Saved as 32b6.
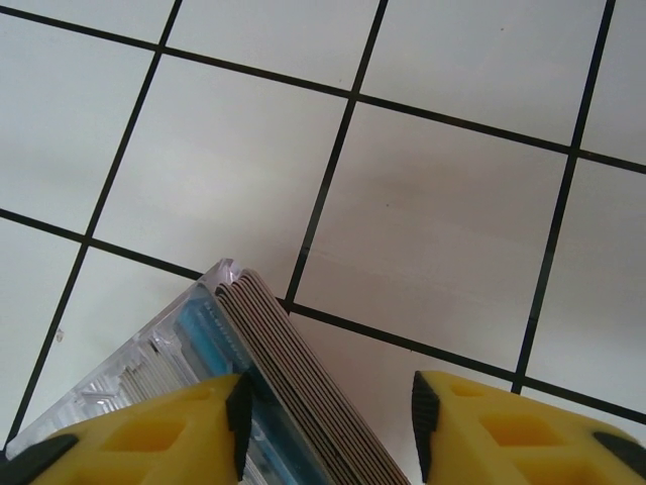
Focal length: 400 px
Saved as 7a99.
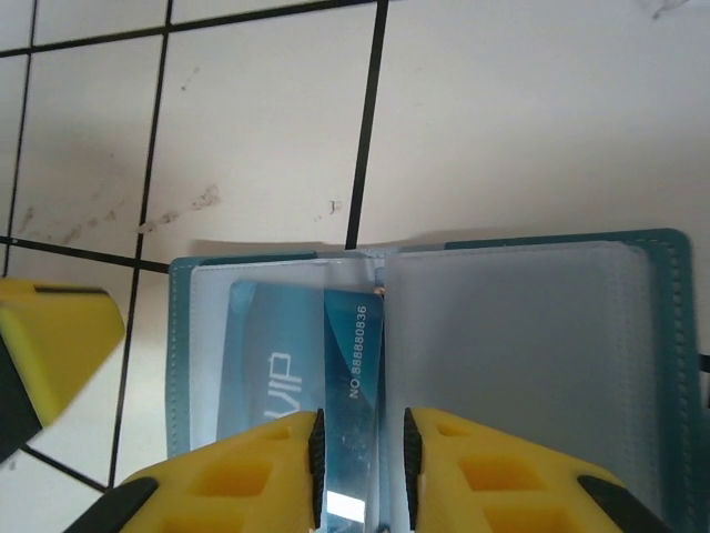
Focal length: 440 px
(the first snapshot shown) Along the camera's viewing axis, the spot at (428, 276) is 17.0 cm out.
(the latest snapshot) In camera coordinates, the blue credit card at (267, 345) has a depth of 14.0 cm.
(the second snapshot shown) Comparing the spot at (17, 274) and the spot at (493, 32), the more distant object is the spot at (17, 274).
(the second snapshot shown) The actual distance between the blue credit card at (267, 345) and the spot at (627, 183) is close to 11.2 cm.
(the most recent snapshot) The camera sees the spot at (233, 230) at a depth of 16.5 cm.
